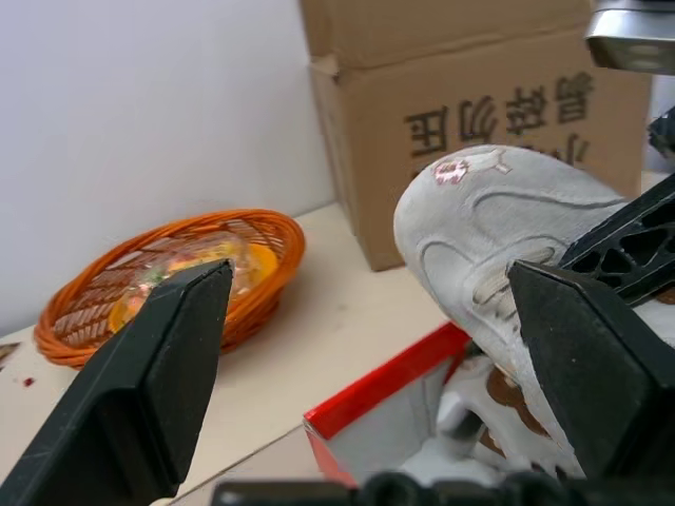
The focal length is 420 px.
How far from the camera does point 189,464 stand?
74mm

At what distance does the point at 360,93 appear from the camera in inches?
15.95

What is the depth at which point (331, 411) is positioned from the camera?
228 millimetres

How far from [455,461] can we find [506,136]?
33.3 cm

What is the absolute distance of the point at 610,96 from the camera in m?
0.45

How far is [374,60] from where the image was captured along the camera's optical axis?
393mm

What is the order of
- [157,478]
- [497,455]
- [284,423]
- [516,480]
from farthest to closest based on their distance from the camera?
[284,423]
[497,455]
[157,478]
[516,480]

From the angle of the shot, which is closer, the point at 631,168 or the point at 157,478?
the point at 157,478

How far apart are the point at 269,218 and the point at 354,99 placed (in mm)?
180

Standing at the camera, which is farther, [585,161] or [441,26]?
[585,161]

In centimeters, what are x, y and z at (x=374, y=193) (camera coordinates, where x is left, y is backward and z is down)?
(-4.1, -44.7, -6.4)

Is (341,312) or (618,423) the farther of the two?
(341,312)

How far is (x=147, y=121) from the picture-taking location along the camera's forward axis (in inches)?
21.64

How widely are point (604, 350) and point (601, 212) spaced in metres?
0.09

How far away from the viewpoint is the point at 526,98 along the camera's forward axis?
0.43m

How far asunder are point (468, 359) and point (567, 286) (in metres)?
0.20

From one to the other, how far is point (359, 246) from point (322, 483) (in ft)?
1.55

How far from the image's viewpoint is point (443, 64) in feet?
1.33

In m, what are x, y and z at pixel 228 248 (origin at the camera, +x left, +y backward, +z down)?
(0.126, -0.483, -0.005)

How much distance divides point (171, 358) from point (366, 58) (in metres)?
0.39

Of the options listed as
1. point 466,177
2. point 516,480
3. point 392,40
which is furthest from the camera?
point 392,40

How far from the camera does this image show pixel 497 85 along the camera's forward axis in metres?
0.42

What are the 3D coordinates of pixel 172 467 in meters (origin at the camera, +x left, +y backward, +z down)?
(0.027, -0.068, 0.036)
